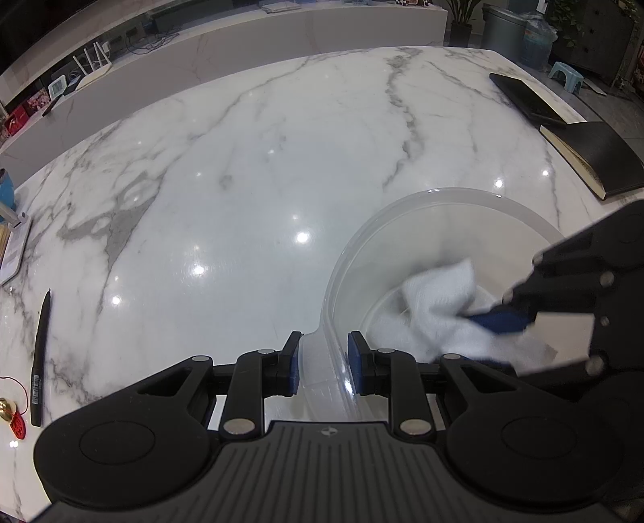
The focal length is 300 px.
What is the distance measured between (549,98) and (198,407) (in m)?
0.652

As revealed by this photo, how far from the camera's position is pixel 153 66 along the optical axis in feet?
2.995

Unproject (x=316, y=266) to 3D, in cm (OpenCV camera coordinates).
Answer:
(-0.8, -0.1, 22.2)

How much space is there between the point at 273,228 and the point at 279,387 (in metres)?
0.162

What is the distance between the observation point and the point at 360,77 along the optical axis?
1.211 feet

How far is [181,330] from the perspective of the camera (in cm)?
20.0

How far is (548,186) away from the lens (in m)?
0.261

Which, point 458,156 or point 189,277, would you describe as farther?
point 458,156

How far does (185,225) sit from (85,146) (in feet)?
1.106

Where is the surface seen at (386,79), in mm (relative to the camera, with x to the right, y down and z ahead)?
(84, -270, 365)

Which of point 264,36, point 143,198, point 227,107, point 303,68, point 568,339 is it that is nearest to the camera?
point 568,339

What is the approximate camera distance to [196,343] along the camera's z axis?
0.195 m

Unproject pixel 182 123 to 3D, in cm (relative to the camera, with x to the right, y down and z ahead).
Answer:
(-19.3, -19.3, 33.4)

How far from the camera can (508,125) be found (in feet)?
1.034

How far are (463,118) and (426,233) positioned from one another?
249 mm

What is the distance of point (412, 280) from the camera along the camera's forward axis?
0.176 meters

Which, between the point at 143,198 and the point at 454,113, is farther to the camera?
the point at 454,113

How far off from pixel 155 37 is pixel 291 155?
1.450 metres

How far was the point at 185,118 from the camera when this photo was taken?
340 millimetres

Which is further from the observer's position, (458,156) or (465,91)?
(465,91)

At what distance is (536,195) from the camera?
0.254 meters

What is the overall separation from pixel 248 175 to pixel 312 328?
6.40 inches

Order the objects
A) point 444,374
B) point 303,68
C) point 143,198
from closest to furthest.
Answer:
point 444,374, point 143,198, point 303,68
